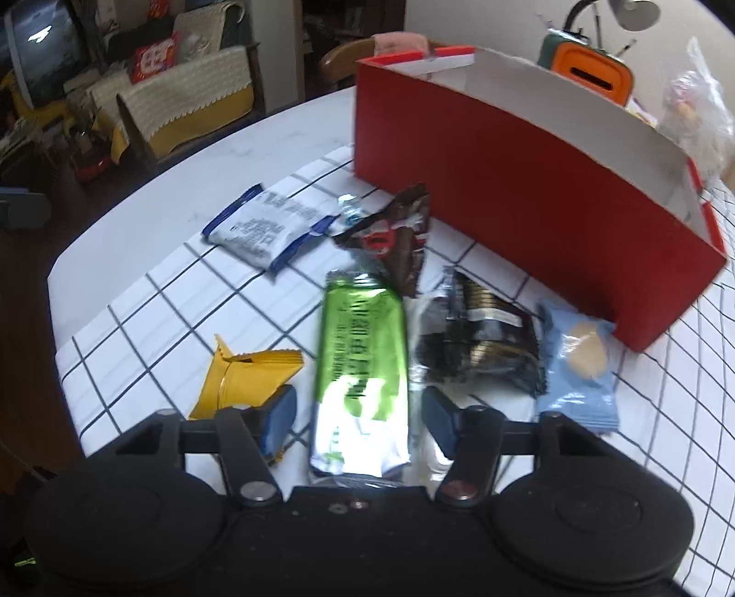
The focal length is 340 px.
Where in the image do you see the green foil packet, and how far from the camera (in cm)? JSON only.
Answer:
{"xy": [361, 363], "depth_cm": 16.3}

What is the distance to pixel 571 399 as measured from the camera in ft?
0.54

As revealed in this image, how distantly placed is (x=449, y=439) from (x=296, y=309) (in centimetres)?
13.3

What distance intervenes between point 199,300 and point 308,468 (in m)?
0.13

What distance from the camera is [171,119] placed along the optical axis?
1.30 meters

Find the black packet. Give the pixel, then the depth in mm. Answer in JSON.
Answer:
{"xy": [478, 340], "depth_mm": 149}

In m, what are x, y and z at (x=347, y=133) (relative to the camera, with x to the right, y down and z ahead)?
(-0.014, -0.195, 0.336)

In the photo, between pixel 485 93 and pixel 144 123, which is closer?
pixel 485 93

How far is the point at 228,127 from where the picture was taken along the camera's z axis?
1.59m

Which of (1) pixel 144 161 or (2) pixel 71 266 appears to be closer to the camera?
(2) pixel 71 266

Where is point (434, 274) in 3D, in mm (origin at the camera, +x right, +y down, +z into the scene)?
(49, -26, 222)

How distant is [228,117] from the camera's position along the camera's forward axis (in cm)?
154.6

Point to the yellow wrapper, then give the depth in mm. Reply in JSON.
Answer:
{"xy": [244, 379], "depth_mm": 151}

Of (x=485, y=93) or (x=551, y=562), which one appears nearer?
(x=551, y=562)

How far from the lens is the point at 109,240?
0.24 metres

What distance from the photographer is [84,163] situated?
1.49 metres

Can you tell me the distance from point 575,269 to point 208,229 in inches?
10.12

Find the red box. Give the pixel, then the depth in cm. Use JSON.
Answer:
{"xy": [528, 184], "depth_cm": 17.6}

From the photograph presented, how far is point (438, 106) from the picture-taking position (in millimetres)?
180

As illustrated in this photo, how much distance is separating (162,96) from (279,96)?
853 millimetres

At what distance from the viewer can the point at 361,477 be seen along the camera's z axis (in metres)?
0.13
